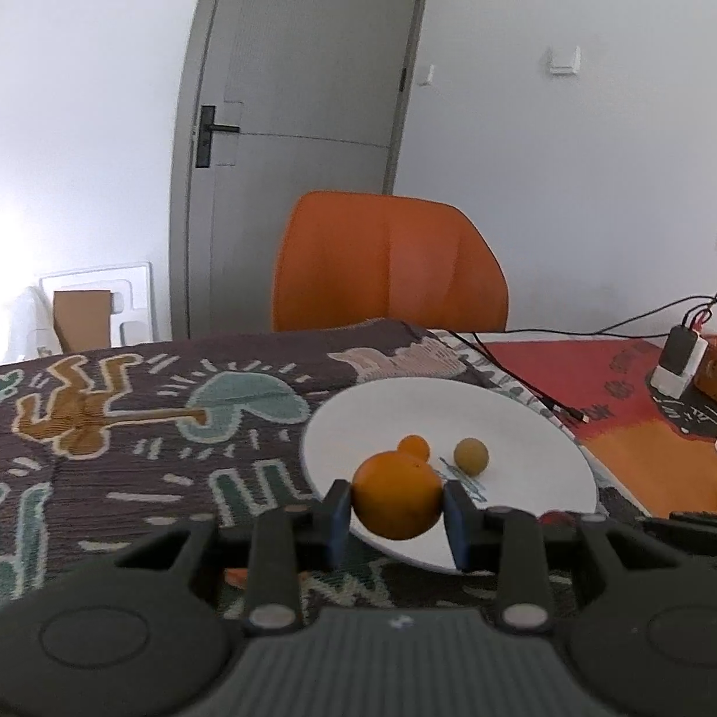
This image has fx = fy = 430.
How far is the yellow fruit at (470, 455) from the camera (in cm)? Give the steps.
Actual size ≈ 2.8 cm
Endpoints: (458, 443), (484, 469)
Size in pixels = √((484 - 458)² + (469 - 443)²) = 37 px
Depth = focal length × actual size / size in pixels = 430 × 2.8 / 37 = 32.5 cm
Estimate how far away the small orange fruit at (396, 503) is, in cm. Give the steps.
Actual size ≈ 2.9 cm
Endpoints: (396, 450), (396, 540)
Size in pixels = 540 - 450 = 90 px
Depth = focal length × actual size / size in pixels = 430 × 2.9 / 90 = 13.9 cm
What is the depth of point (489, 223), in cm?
121.9
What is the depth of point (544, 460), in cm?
32.2
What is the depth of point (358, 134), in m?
1.500
